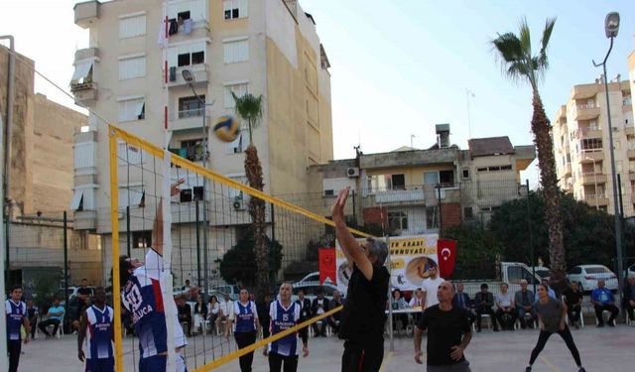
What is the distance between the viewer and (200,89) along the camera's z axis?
33.3 m

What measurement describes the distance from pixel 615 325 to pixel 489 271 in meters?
4.59

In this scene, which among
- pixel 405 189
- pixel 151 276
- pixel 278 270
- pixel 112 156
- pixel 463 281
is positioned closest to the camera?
pixel 112 156

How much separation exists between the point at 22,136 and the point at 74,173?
9618 millimetres

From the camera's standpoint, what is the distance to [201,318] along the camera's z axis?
16469mm

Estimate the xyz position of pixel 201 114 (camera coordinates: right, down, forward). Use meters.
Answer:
(-6.12, -3.78, 32.66)

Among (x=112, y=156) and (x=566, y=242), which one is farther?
(x=566, y=242)

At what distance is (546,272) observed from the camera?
79.7 ft

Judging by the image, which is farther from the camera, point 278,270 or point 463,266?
point 278,270

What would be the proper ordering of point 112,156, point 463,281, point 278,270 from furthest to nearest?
1. point 278,270
2. point 463,281
3. point 112,156

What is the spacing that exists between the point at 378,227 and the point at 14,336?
1997 centimetres

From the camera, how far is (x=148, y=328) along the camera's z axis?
5.15 m

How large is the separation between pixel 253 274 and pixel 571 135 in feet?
162

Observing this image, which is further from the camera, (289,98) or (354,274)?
(289,98)

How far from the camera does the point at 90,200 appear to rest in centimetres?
3347

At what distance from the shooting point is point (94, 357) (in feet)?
23.4

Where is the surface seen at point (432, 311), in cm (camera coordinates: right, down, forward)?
(110, 121, 594)

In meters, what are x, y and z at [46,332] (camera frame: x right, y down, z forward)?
(-8.09, 4.38, 18.41)

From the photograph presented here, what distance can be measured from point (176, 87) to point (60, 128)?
1759cm

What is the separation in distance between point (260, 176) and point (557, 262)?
10.0 m

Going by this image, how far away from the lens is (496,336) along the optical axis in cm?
1491

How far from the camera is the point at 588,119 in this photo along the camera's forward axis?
59.3 metres

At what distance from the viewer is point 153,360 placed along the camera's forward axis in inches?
202
